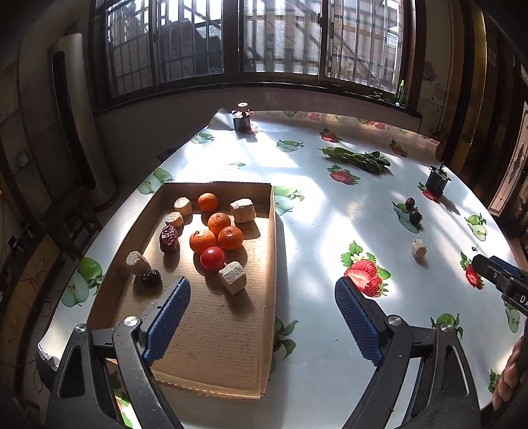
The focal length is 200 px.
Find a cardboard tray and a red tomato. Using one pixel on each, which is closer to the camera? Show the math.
Cardboard tray: pixel (220, 347), depth ≈ 17.8 cm
Red tomato: pixel (211, 259), depth ≈ 23.3 cm
Compare the depths: 17.8 < 23.3
Closer to the camera: cardboard tray
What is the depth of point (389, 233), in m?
0.30
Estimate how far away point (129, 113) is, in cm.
124.4
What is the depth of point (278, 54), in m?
1.03
